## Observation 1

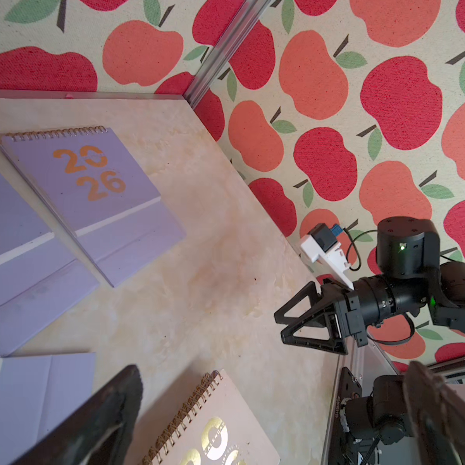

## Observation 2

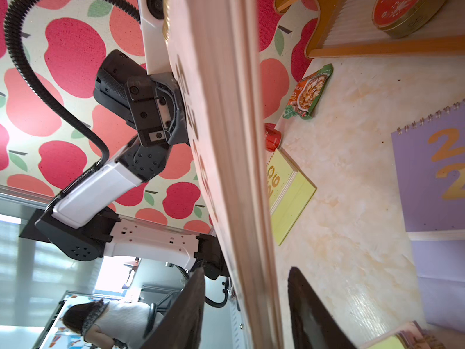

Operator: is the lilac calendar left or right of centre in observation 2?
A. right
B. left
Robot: A
